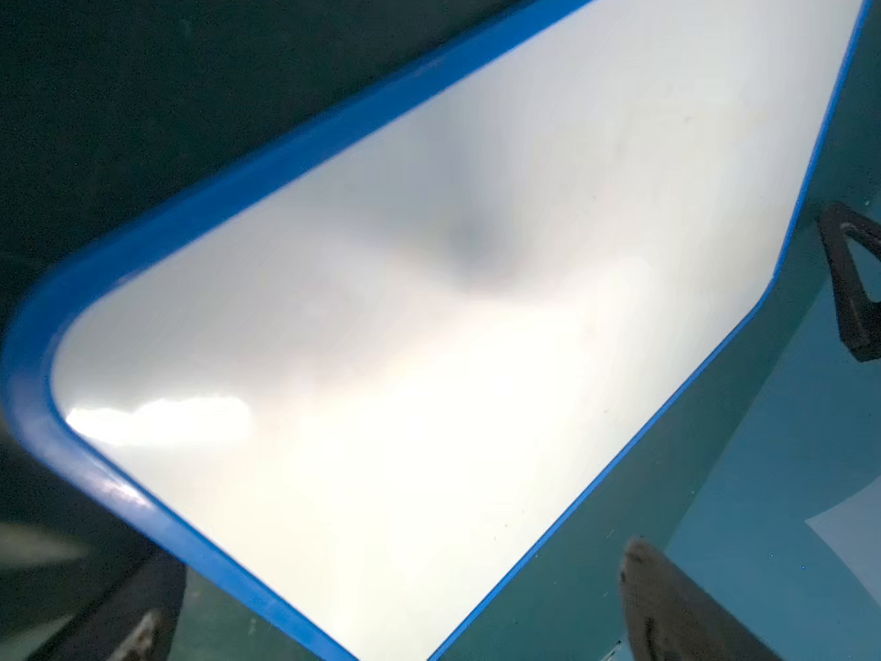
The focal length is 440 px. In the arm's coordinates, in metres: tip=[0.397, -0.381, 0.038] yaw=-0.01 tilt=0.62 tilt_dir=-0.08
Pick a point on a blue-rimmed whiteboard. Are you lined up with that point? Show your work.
Blue-rimmed whiteboard: pixel (347, 369)
Going straight down, the gripper lands at: (347, 458)
Gap right in the image ≈ 0.002 m
Gap up in the image ≈ 0.025 m
Image right, in the arm's axes = (cos(yaw), sin(yaw)) = (cos(-0.01), sin(-0.01)) = (1.000, -0.010)
Image up, in the arm's axes = (-sin(yaw), cos(yaw)) = (0.010, 1.000)
Move = gap right × image right + gap up × image up = 0.002 × (1.000, -0.010) + 0.025 × (0.010, 1.000) = (0.002, 0.025) m
New position = tip + move = (0.397, -0.381) + (0.002, 0.025) = (0.399, -0.356) m
Length of the move = √(0.002² + 0.025²) = 0.025 m
Lined up (within 0.02 m)? 0.025 ≥ 0.02, so no
